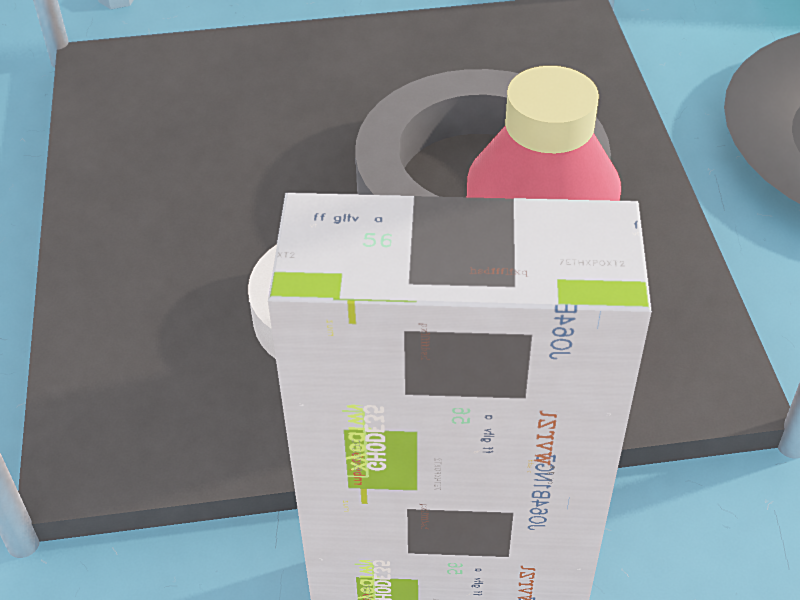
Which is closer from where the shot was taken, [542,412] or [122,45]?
[542,412]

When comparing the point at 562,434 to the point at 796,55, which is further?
the point at 796,55

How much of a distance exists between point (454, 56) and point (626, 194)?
131 millimetres

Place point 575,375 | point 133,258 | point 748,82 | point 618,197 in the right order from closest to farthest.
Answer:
point 575,375, point 618,197, point 133,258, point 748,82

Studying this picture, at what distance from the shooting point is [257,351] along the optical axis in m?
0.49

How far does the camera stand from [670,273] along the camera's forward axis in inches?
20.46

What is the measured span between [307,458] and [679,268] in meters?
0.25

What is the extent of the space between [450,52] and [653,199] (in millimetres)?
145

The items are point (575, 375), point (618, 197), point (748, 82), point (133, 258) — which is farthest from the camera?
point (748, 82)

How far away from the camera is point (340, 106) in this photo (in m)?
0.60

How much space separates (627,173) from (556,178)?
0.17 metres

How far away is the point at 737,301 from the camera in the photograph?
508 mm

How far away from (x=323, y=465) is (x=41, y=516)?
0.16 m

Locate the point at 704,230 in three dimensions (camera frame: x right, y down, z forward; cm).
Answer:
(13.7, -3.1, 53.7)

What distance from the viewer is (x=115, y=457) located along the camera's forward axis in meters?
0.46

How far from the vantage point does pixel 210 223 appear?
1.787ft

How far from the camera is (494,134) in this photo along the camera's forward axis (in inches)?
22.95

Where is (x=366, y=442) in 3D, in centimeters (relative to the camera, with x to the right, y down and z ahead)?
(-0.9, 3.9, 32.4)

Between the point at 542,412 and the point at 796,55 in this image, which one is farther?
the point at 796,55

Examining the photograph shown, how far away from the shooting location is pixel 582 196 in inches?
15.95

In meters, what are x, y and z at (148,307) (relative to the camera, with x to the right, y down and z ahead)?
(-0.108, 0.003, 0.511)

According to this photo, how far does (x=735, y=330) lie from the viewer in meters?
0.50

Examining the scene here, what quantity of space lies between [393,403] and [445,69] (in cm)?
34.2
